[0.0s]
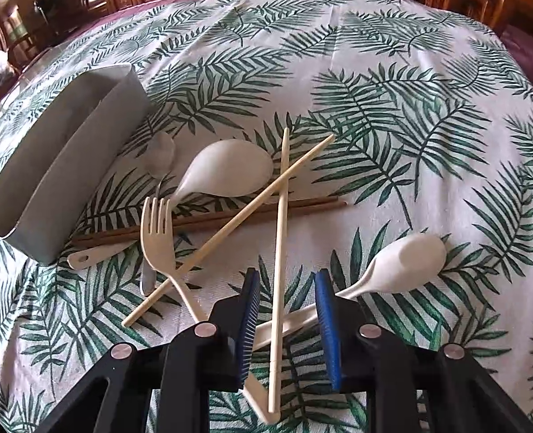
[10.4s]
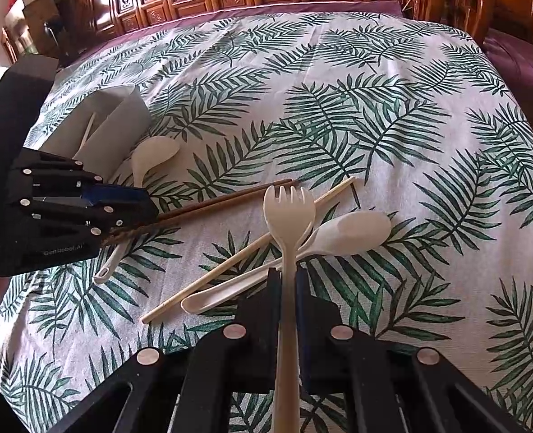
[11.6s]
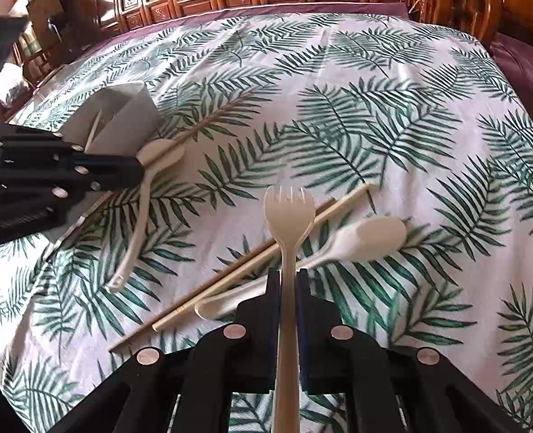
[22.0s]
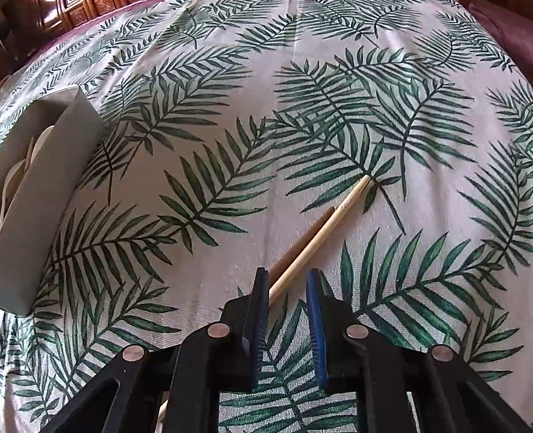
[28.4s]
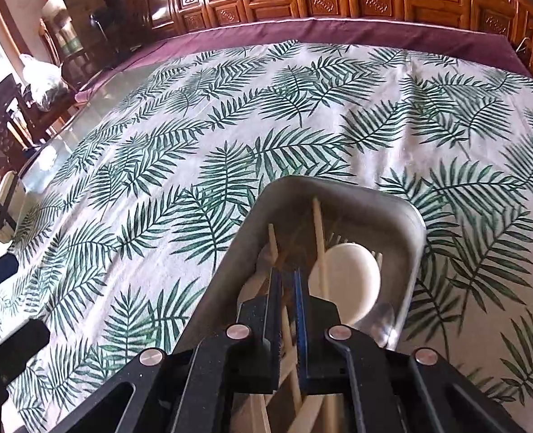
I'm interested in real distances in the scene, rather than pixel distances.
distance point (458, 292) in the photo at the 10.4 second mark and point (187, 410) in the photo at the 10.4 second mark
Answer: 17.2 centimetres
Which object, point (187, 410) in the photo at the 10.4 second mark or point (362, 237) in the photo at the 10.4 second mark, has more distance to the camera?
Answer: point (362, 237) in the photo at the 10.4 second mark
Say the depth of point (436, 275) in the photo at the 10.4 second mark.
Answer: 15.7 centimetres
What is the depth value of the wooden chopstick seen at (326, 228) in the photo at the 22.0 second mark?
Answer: 15.2 centimetres
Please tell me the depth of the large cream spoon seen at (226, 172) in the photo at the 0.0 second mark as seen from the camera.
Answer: 18.0 centimetres
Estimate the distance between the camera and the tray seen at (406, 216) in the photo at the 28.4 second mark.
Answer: 17.4 centimetres
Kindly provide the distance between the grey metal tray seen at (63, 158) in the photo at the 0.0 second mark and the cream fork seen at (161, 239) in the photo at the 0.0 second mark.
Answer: 11.6 centimetres
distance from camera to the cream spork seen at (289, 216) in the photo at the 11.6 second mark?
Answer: 14.0 centimetres
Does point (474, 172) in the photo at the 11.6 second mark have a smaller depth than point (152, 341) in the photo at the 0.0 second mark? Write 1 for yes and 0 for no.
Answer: 0
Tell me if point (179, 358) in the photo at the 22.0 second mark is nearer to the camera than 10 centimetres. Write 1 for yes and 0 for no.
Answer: 1
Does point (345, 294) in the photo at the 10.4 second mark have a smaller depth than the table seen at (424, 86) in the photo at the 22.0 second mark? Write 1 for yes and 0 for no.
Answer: 1
